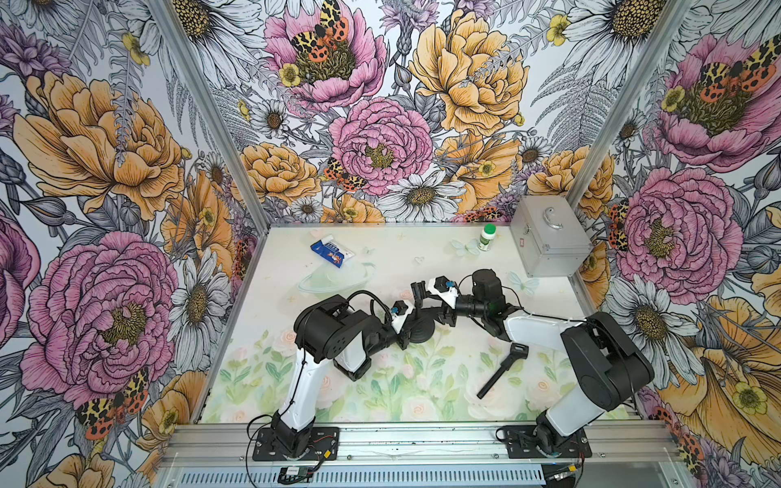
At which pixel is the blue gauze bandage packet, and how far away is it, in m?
(337, 254), 1.097 m
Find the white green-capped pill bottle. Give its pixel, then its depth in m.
(488, 233), 1.096 m
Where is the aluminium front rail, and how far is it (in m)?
(201, 442), 0.787 m
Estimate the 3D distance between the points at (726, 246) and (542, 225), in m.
0.445
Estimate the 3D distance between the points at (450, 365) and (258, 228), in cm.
90.1
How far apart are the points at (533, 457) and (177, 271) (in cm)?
98.8
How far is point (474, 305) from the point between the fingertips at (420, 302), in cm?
15.3
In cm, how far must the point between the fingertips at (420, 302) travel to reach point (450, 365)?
20.3
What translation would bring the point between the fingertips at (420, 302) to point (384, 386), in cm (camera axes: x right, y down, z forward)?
-10.0, 22.7, -1.8
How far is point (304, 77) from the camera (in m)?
0.855
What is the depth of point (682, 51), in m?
0.728
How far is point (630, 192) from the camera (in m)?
0.896
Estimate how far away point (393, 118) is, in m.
0.946
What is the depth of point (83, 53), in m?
0.553
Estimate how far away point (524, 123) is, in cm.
95.9
